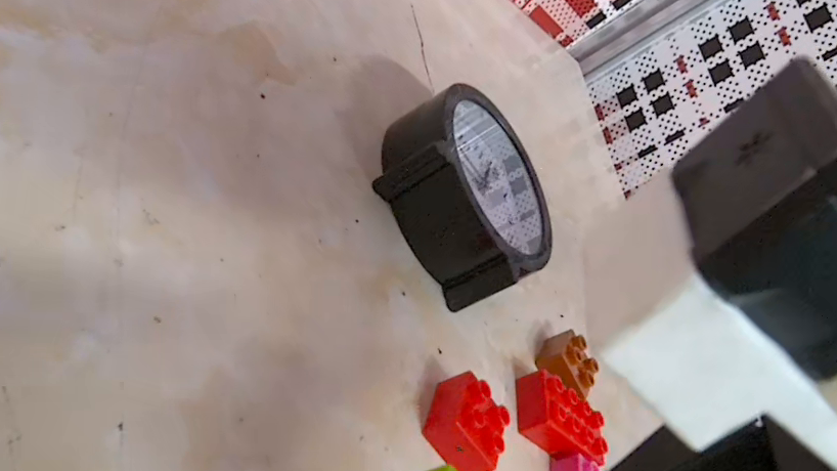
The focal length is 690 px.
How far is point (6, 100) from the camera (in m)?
0.20
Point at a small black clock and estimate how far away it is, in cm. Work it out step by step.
Pixel: (466, 196)
Edge pixels: (413, 110), (518, 281)
Size in pixels = √((518 − 413)² + (281 − 110)²) = 201 px
Real size ≈ 9.8 cm
Depth = focal length × real size ÷ size in pixels = 690 × 9.8 ÷ 201 = 33.6 cm
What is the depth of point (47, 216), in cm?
19.7
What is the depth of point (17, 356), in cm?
17.7
